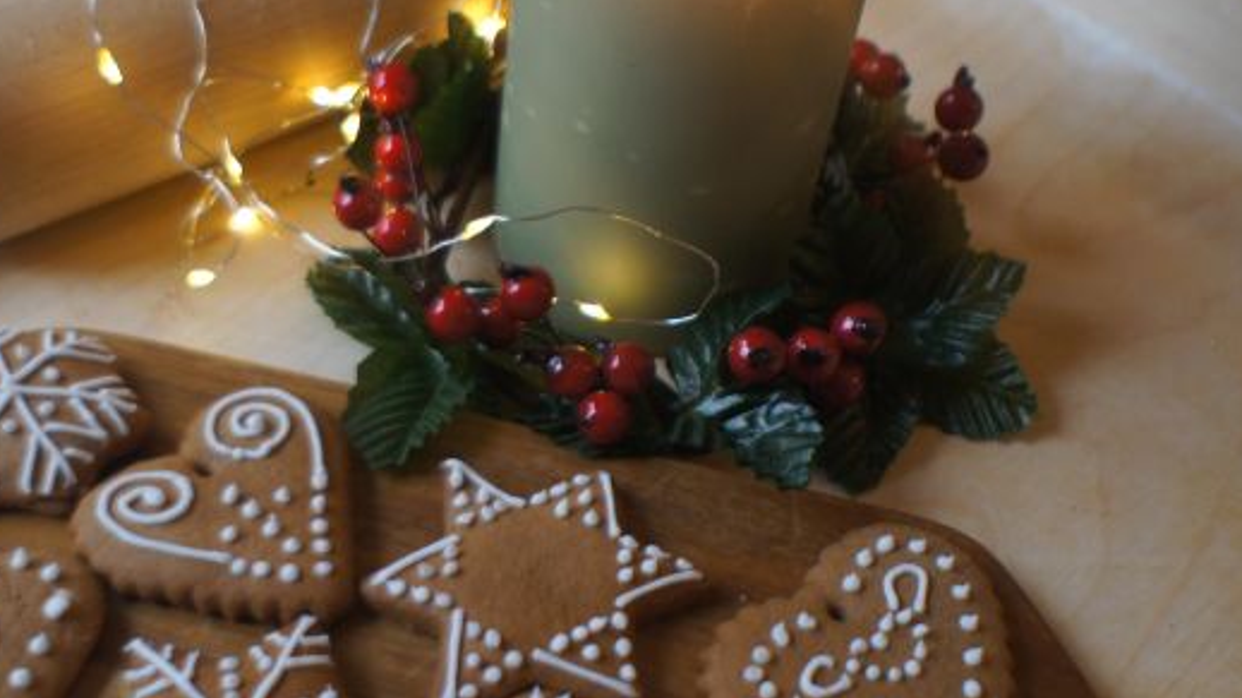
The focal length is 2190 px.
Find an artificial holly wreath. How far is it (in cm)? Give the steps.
Pixel: (734, 353)
Edges: (317, 267), (1001, 310)
Size in pixels = √((1001 - 317)² + (310 - 267)²) = 685 px
Actual size ≈ 15.8 cm
Distance from the camera = focal length × actual size / size in pixels = 2190 × 15.8 / 685 = 50.5 cm
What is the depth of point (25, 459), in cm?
47.1
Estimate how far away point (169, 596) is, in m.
0.459
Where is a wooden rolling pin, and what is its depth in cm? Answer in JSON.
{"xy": [44, 89], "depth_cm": 51.9}
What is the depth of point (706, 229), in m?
0.484
